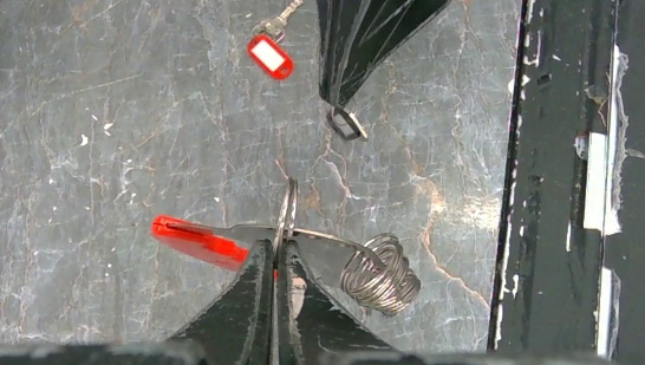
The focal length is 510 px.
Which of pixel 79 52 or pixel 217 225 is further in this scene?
pixel 79 52

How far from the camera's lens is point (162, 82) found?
1.450ft

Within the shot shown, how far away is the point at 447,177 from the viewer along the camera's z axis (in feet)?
1.25

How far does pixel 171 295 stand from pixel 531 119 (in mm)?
299

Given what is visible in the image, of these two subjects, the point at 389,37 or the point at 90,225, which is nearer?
the point at 389,37

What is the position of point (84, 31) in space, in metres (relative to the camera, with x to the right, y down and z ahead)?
(-0.229, -0.145, 0.472)

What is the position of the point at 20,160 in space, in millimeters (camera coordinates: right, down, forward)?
(-274, -20, 441)

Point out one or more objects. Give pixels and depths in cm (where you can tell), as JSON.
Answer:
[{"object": "small dark key", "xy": [349, 122]}, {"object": "red oval fob", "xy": [196, 240], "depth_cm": 19.5}, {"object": "red-headed key", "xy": [271, 56], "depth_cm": 43.0}]

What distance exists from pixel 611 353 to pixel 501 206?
11.2 cm

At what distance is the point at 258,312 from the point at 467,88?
0.34 m

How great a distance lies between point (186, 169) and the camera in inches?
16.29

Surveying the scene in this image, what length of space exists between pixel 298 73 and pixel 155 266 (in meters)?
0.20

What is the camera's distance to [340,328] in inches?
3.31

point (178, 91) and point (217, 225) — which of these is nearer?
point (217, 225)

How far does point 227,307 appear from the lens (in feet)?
0.30

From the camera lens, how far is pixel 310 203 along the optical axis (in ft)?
1.28

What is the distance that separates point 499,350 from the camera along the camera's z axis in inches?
13.48

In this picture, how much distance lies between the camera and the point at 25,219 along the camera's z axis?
423mm
